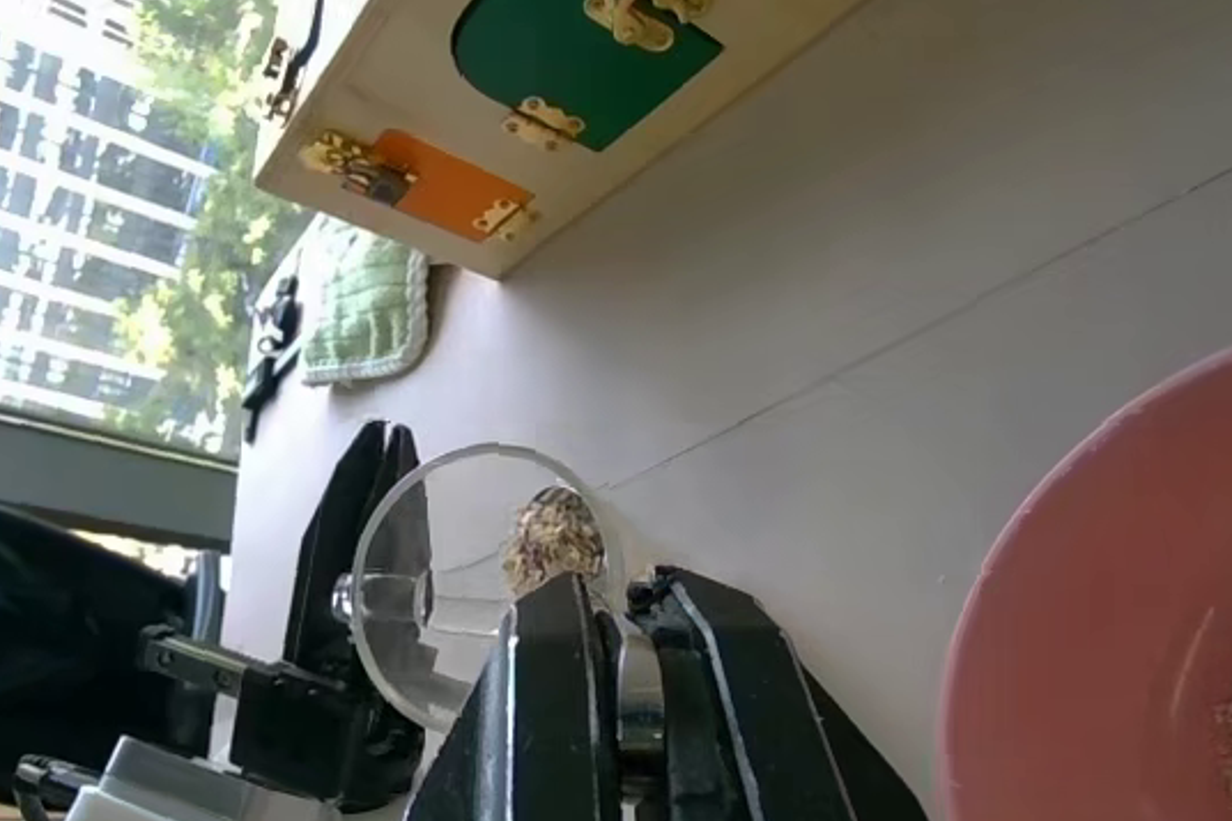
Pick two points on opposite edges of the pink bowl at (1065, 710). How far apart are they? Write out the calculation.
Physical size ≈ 5.1 cm
Edges: (945, 710), (1212, 710)
Size in the image = 1212 - 945 = 267 px
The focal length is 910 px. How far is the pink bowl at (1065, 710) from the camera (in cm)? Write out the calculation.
Depth = focal length · physical size / size in the image = 910 · 5.1 / 267 = 17.4 cm
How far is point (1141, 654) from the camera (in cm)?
16.9
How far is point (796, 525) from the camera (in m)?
0.27
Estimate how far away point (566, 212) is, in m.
0.38
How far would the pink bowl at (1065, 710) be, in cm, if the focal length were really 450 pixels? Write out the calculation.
Depth = focal length · physical size / size in the image = 450 · 5.1 / 267 = 8.6 cm
